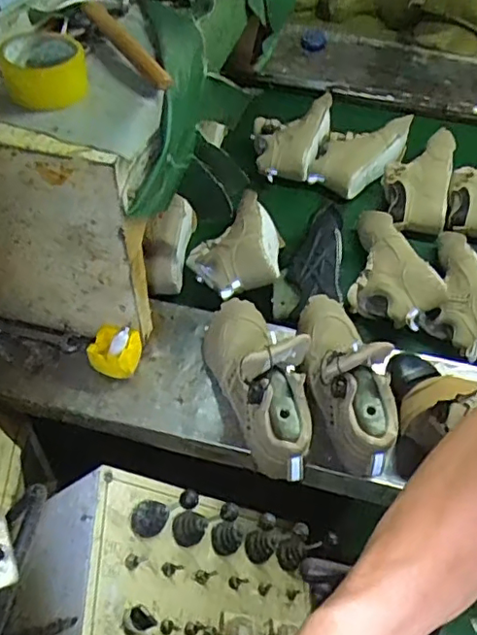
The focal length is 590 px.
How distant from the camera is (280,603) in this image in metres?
0.753

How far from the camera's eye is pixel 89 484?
0.676 meters

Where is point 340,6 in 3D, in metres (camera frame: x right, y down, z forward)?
(0.393, -1.198, 2.271)

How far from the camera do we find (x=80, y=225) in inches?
28.99

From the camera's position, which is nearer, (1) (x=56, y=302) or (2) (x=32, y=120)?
(2) (x=32, y=120)

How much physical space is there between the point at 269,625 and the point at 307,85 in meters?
1.224

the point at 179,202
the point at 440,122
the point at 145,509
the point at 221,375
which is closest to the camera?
the point at 145,509

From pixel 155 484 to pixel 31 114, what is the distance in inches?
18.37

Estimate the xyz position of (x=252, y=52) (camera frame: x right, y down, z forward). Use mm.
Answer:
(29, -552, 1237)

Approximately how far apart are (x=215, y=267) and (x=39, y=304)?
0.937 feet

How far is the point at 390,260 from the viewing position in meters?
0.998

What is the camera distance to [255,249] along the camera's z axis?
3.153 ft

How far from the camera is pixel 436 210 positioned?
1.118m

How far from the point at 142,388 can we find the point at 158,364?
46 millimetres

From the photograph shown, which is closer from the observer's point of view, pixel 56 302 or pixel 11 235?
pixel 11 235

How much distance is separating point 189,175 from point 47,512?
516mm

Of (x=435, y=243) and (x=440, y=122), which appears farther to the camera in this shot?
(x=440, y=122)

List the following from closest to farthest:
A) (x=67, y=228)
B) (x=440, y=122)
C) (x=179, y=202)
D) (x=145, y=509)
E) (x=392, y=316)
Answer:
(x=145, y=509) → (x=67, y=228) → (x=392, y=316) → (x=179, y=202) → (x=440, y=122)

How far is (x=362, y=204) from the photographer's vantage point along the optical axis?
1227 mm

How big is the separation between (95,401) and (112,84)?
42.8 cm

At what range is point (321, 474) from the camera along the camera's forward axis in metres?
0.803

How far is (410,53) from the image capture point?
152.1 centimetres

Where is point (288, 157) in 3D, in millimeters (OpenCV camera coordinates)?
(105, -337, 1247)
